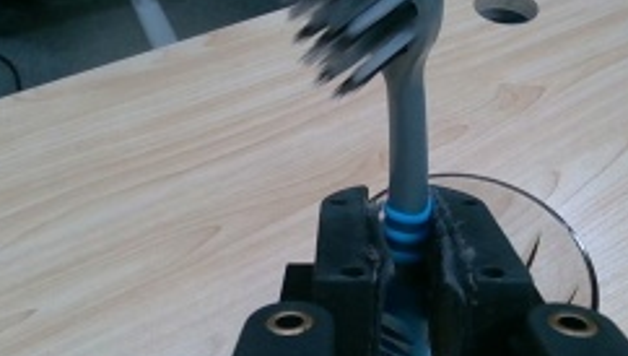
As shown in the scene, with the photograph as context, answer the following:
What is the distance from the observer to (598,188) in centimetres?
31.3

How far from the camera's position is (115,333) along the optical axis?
26.8 centimetres

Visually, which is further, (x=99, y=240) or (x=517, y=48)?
(x=517, y=48)

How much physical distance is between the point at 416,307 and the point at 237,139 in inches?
10.60

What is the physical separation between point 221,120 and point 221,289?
0.410 feet

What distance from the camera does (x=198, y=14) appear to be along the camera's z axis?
1.657 meters

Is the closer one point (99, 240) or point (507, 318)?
point (507, 318)

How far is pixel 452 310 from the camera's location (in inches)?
3.19

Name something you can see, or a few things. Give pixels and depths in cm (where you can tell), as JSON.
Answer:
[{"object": "clear glass cup", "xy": [556, 248]}, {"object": "grey toothbrush", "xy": [408, 136], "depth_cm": 9.1}]

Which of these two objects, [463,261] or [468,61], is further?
[468,61]

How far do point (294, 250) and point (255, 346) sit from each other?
229mm

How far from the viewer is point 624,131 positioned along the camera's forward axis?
1.126 feet

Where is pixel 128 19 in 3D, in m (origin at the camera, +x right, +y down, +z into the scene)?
(-0.535, -0.457, 1.670)

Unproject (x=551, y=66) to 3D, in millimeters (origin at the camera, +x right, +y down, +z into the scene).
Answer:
(167, -78, 389)

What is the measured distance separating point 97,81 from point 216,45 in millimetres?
87

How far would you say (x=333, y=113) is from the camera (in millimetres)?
366

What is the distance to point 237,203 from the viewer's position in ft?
1.043

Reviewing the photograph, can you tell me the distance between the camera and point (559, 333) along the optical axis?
68 millimetres
